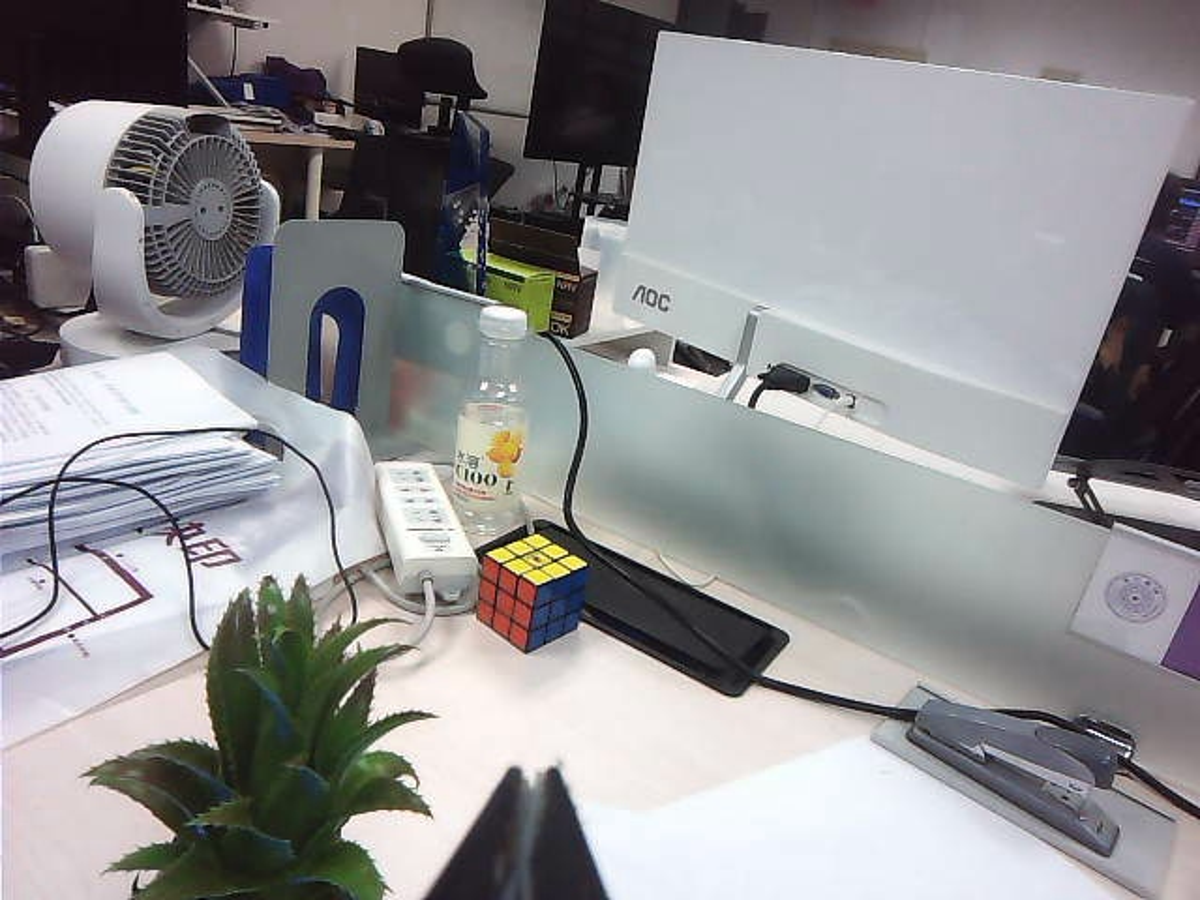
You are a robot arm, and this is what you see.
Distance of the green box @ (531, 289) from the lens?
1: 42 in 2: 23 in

1

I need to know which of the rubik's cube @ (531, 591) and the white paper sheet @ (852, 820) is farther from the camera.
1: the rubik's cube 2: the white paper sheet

1

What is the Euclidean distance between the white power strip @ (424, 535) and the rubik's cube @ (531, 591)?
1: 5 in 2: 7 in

1

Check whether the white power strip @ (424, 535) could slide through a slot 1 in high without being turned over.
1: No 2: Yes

1

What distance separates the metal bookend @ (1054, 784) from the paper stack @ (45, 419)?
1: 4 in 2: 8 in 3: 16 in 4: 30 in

4

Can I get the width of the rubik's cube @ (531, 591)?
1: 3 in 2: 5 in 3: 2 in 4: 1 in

1

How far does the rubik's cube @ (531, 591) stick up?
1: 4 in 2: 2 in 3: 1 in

2

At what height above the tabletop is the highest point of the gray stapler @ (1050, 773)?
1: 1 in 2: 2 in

2

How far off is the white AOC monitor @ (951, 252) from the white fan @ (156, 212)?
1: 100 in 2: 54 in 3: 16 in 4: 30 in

4

